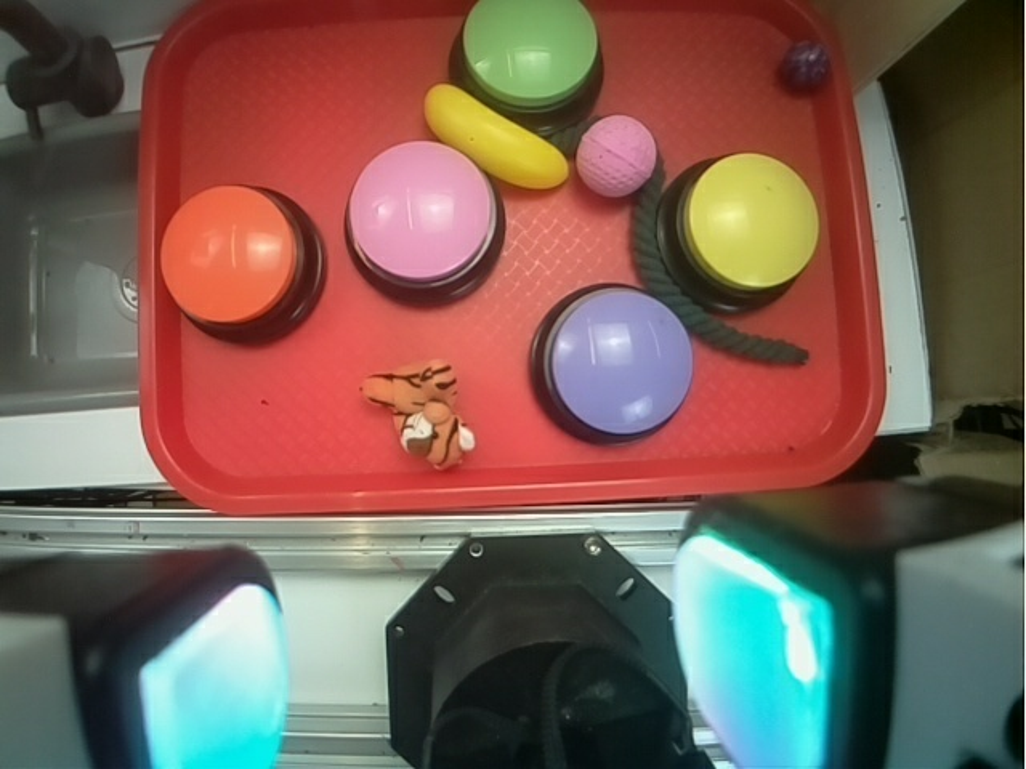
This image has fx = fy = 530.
When the orange button located at <236, 257> is dragged toward the photo's centre, which side of it leads, right or left?
Answer:
right
Which way do you tap the orange button located at <236, 257>, right or left in this view, to open the gap between it and the yellow banana toy?
Answer:
left
